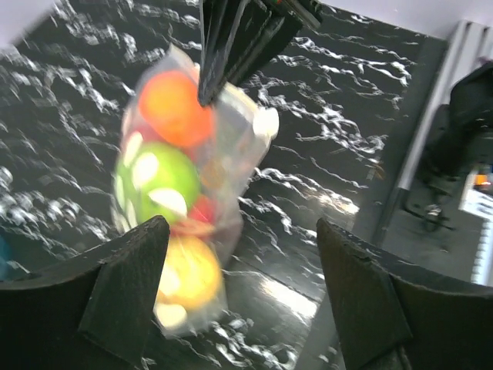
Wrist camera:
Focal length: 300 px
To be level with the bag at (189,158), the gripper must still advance 89 mm.
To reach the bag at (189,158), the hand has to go left.
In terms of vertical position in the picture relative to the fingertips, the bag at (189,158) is further up.
